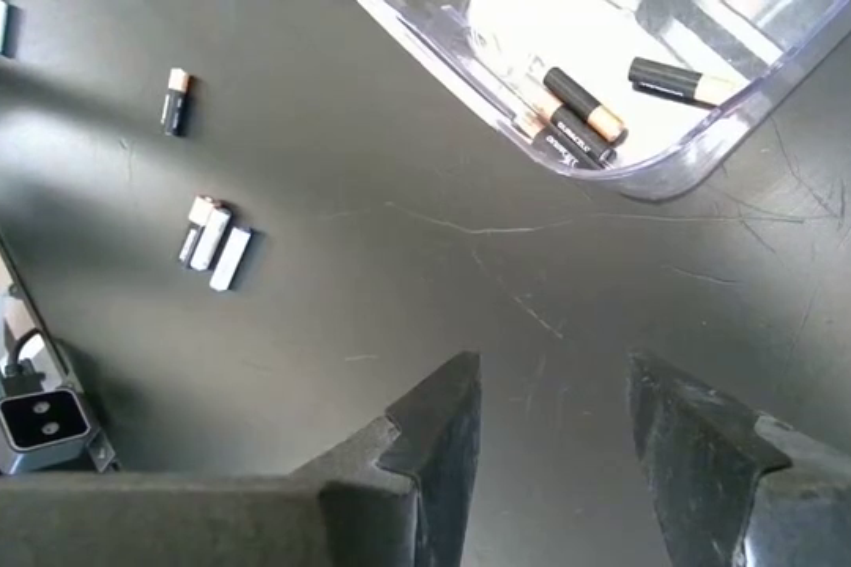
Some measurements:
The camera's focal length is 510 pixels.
> The dark copper-tipped battery at pixel x=564, y=87 within 300 millimetres of the fingers' ends?
[A] Yes [B] No
A
> The silvery-white battery at pixel x=215, y=229 within 460 millimetres of the fingers' ends?
[A] No [B] Yes
B
